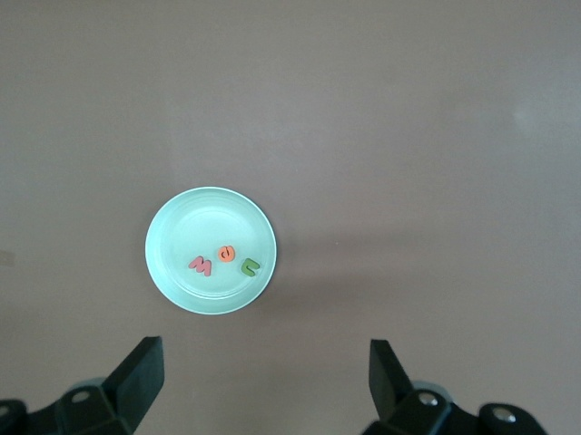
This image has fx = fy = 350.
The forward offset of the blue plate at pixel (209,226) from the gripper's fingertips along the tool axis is 15.4 inches.
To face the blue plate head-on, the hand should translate 4.6 inches to the left and 0.1 inches up.
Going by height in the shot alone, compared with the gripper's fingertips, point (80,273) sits higher.
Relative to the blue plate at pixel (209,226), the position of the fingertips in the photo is lower.
